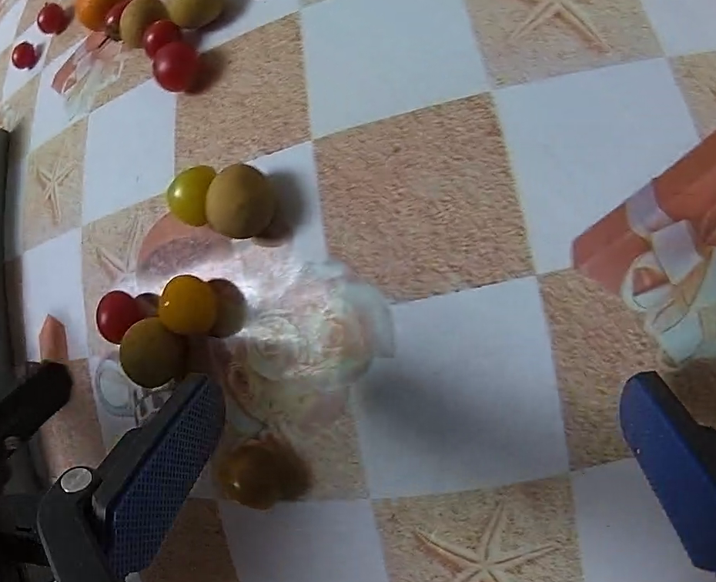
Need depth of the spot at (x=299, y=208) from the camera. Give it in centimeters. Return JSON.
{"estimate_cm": 16.6}
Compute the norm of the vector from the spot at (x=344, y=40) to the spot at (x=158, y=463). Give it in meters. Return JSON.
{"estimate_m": 0.157}
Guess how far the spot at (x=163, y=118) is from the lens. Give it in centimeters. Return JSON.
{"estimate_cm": 19.4}
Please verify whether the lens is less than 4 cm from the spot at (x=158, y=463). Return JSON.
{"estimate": false}
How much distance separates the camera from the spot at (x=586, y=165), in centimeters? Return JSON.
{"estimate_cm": 13.3}
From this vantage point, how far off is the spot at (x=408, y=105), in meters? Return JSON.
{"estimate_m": 0.155}
